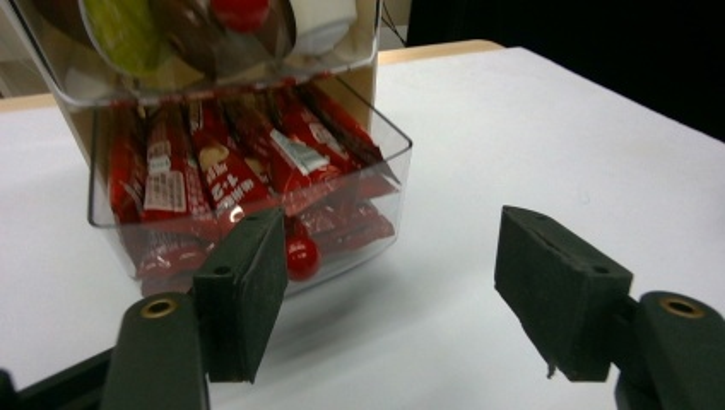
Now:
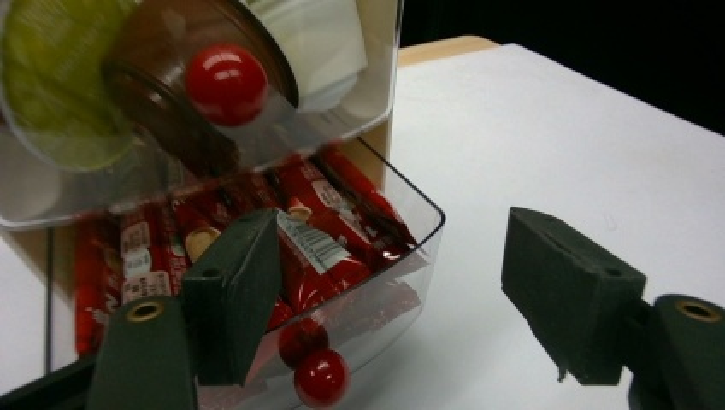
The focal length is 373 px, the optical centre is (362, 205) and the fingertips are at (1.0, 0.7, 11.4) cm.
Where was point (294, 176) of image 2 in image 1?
[295, 119]
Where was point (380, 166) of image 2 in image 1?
[367, 112]
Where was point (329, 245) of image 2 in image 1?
[314, 156]
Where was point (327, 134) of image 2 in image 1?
[320, 68]
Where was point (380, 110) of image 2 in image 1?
[365, 56]
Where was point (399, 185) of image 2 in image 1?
[382, 128]
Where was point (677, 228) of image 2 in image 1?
[646, 206]
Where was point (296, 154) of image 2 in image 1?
[292, 77]
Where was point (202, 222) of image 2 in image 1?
[214, 142]
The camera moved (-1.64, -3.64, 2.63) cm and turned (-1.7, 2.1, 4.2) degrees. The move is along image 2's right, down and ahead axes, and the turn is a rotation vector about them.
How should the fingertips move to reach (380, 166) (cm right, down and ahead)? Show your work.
Same point in image 1: (367, 112)
Lens distortion: small
Without the rotation = (367, 112) rotated by (1.7, -2.1, -4.2) degrees = (346, 100)
Parallax in y = 100 - 166 = -66 px
Pixels from centre = 100 - 205 = -105 px
Depth = (focal length × move down - pixels from centre × move ahead) / parallax = (373 × (-3.64) - (-105) × 2.63) / (-66) = (-1357.72 - (-276.15)) / (-66) = -1081.57 / (-66) = 16.4 cm
Right of the camera = (x - centre x) × depth / focal length = (380 - 362) × 16.4 / 373 = 0.8 cm
Down from the camera = (y - centre y) × depth / focal length = (166 - 205) × 16.4 / 373 = -1.7 cm
From the fingertips = (right, down, depth) - fingertips = (0.8, -1.7, 16.4) - (1.0, 0.7, 11.4) = (-0.2, -2.4, 5.0) cm
If I closed now, would that point be between the fingertips? no
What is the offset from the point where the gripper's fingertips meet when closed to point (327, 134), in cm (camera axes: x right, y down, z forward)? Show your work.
Same point in image 1: (320, 68)
Lens distortion: small
Without the rotation = (320, 68) rotated by (1.7, -2.1, -4.2) degrees = (295, 59)
Parallax in y = 59 - 134 = -75 px
Pixels from centre = 59 - 205 = -146 px
Depth = (focal length × move down - pixels from centre × move ahead) / parallax = (373 × (-3.64) - (-146) × 2.63) / (-75) = (-1357.72 - (-383.98)) / (-75) = -973.74 / (-75) = 13.0 cm
Right of the camera = (x - centre x) × depth / focal length = (327 - 362) × 13.0 / 373 = -1.2 cm
Down from the camera = (y - centre y) × depth / focal length = (134 - 205) × 13.0 / 373 = -2.5 cm
From the fingertips = (right, down, depth) - fingertips = (-1.2, -2.5, 13.0) - (1.0, 0.7, 11.4) = (-2.2, -3.2, 1.6) cm
If I closed now, would that point be between the fingertips? no
